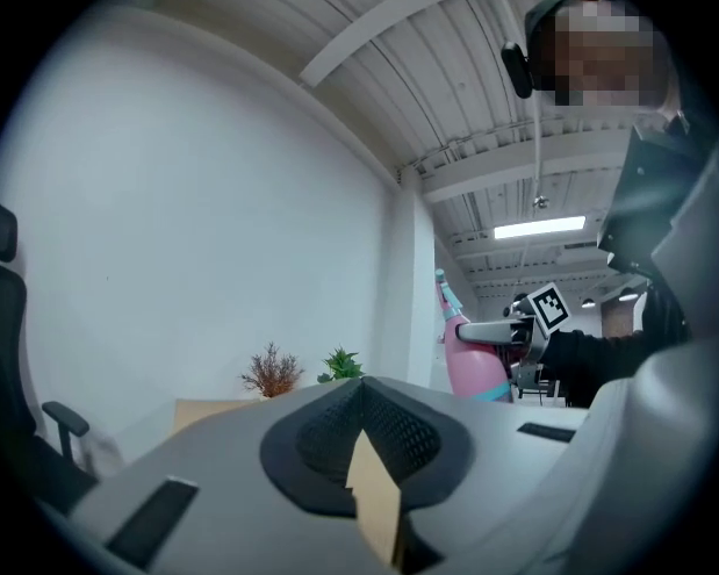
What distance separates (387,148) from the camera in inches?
100.35

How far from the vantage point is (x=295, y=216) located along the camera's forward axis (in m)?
1.537

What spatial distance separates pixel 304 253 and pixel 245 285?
60.1 centimetres

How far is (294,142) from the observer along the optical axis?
1.500 m

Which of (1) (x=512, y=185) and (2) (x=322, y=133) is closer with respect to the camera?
(2) (x=322, y=133)

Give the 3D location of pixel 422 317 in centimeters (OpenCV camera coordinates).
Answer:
(88.0, 42.5, 235.4)

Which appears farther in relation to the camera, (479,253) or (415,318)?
(479,253)

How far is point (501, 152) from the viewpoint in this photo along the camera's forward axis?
2.047 meters

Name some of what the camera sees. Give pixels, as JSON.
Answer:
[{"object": "bottle", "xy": [472, 363]}]

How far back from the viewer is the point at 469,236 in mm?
4862

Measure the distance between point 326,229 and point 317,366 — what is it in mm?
1361

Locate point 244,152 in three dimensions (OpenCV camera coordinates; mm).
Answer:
(-998, -1162, 1150)

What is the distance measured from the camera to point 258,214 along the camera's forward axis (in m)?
1.283

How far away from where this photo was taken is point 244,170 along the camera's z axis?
1.170 m

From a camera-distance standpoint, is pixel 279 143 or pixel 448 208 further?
pixel 448 208

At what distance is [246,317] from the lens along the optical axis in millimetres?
1135

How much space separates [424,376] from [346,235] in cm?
221.4

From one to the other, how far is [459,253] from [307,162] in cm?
551.8
